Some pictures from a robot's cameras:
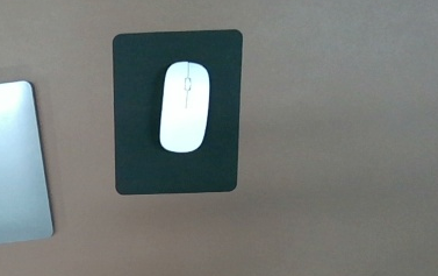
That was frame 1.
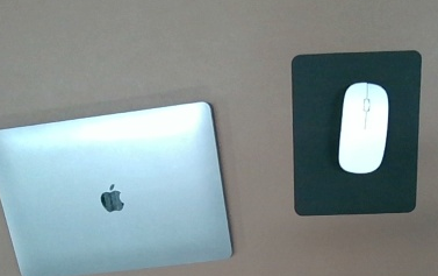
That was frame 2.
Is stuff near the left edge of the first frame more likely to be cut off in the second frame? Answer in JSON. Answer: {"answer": "no"}
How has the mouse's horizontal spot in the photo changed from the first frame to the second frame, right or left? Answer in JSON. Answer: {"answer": "right"}
